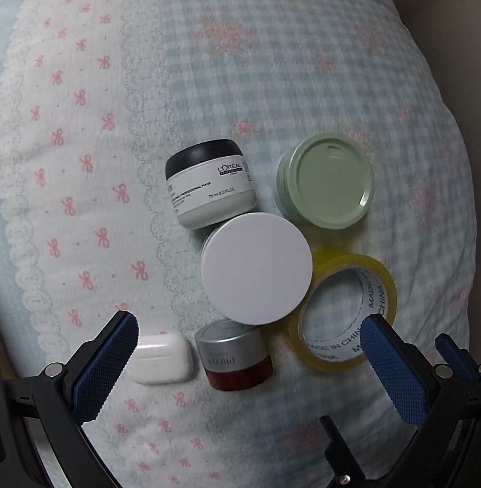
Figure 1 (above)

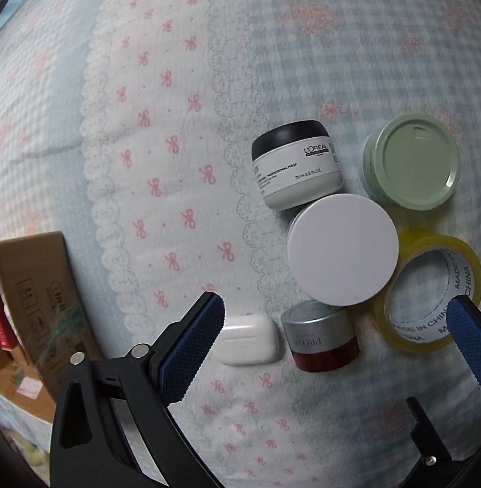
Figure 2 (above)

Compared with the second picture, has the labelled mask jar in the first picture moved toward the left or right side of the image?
left
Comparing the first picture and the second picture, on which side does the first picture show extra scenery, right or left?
right
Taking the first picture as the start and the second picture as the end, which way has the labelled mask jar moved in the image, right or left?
right
